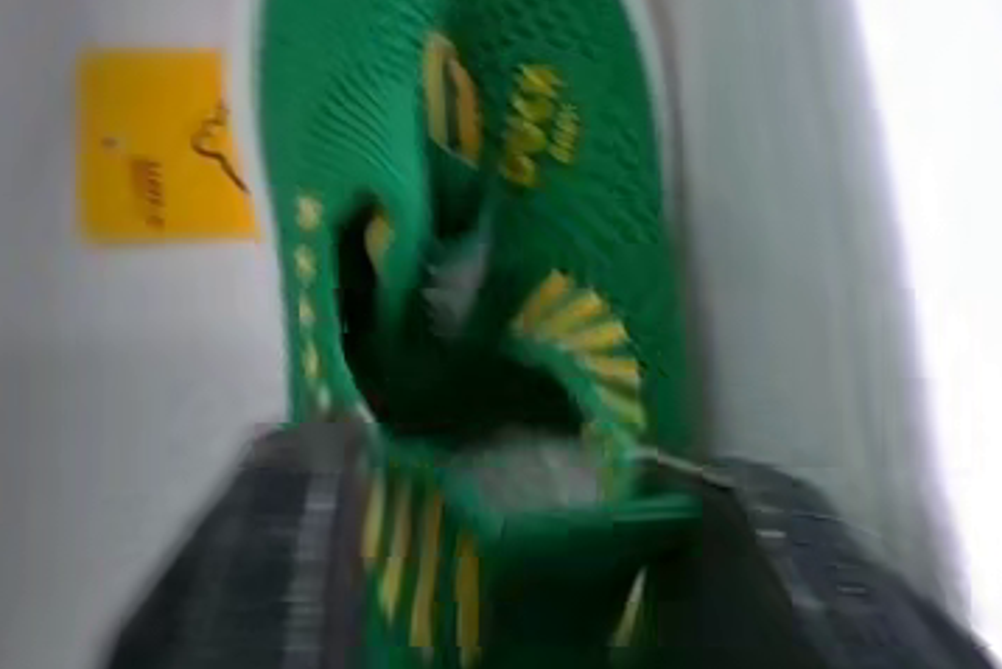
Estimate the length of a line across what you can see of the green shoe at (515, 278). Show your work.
Actual span ≈ 4.8 cm
Opposite edges: (283, 298), (674, 266)
Apparent span = √((674 - 283)² + (298 - 266)²) = 392 px
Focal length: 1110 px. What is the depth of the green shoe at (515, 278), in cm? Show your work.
Depth = focal length · actual span / apparent span = 1110 · 4.8 / 392 = 13.6 cm
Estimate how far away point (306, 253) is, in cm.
13.7
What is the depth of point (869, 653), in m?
0.069
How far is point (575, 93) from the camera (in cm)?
14.3
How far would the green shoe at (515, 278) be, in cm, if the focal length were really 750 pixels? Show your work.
Depth = focal length · actual span / apparent span = 750 · 4.8 / 392 = 9.2 cm
